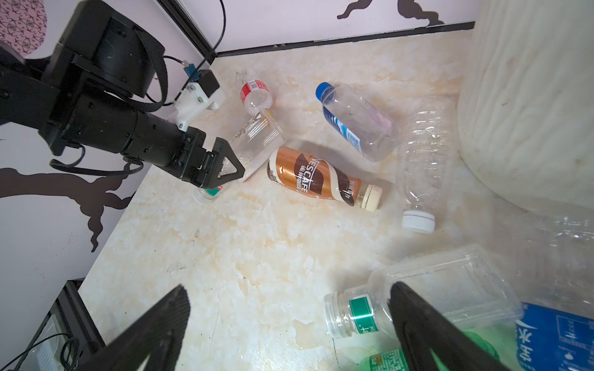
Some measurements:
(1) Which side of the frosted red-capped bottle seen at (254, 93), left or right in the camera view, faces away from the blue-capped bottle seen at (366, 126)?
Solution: left
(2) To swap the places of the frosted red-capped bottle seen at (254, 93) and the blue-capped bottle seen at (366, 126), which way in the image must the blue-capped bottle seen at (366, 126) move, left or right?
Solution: left
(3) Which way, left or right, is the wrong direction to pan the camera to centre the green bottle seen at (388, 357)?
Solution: left
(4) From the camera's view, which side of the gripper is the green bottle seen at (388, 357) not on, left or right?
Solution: left
